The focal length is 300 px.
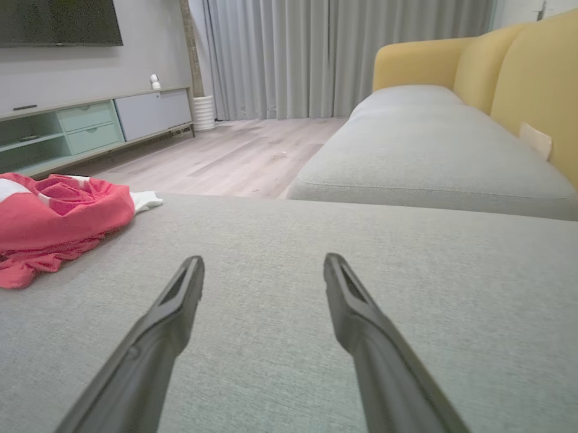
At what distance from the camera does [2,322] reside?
24.7 centimetres

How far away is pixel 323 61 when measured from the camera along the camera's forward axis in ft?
11.840

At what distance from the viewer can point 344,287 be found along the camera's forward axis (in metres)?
0.089

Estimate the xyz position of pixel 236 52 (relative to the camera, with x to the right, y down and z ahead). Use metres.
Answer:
(-0.664, -2.068, 3.839)

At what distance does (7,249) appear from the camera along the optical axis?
0.969 feet

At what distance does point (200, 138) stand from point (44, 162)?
1515 mm

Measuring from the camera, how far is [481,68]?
1.584m

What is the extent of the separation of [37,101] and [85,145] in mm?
498

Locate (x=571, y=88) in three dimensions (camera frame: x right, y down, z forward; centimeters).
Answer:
(64.5, -29.3, 73.1)

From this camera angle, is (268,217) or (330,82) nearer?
(268,217)

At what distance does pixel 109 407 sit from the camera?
0.051m

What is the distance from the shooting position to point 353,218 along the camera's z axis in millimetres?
394

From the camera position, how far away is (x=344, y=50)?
138.10 inches

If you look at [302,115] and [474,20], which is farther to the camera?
[302,115]

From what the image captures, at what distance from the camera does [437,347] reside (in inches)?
8.01

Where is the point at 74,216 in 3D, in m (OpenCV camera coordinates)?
(-0.244, -0.001, 0.314)

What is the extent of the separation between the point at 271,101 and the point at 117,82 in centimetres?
189.9

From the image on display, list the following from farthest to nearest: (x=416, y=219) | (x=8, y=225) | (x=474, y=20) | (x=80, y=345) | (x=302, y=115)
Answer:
(x=302, y=115), (x=474, y=20), (x=416, y=219), (x=8, y=225), (x=80, y=345)

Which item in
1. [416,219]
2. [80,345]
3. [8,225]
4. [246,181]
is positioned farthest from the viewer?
[246,181]

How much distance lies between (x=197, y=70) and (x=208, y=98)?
336 mm

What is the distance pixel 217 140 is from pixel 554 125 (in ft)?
8.665

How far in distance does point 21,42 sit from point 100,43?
63.9 cm

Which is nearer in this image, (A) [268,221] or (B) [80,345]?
(B) [80,345]
